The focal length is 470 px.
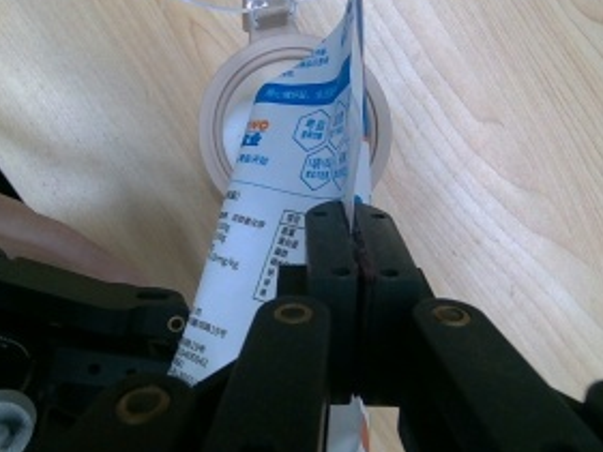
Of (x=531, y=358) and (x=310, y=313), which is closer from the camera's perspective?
(x=310, y=313)

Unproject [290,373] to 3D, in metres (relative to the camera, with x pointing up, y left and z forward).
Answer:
(-0.019, 0.001, 0.061)

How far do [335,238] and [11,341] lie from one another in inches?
3.55

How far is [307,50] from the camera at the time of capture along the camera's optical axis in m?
0.188

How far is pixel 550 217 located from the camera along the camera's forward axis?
0.975 feet

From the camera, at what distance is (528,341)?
0.300 meters

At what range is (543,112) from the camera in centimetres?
29.4

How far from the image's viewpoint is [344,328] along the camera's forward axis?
0.273 ft

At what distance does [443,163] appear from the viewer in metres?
0.289

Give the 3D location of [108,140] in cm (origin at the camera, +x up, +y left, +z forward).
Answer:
(5.0, 11.2, 27.3)

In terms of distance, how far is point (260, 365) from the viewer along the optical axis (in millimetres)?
62

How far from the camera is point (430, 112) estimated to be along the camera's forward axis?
28.7 cm

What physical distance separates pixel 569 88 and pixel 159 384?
1.051ft

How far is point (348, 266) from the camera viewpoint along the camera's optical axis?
0.086 metres

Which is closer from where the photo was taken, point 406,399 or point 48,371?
point 406,399

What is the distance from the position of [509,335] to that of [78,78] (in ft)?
1.009

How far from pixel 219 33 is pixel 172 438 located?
0.867 ft

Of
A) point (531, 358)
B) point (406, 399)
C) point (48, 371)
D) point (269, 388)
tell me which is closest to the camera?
point (269, 388)

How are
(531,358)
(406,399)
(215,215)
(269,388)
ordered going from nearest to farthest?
(269,388) < (406,399) < (215,215) < (531,358)

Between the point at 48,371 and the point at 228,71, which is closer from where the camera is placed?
the point at 48,371

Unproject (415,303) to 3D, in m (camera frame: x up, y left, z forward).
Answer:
(-0.013, -0.020, 0.080)

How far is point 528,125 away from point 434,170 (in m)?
0.068

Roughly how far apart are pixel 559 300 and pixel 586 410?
0.905ft
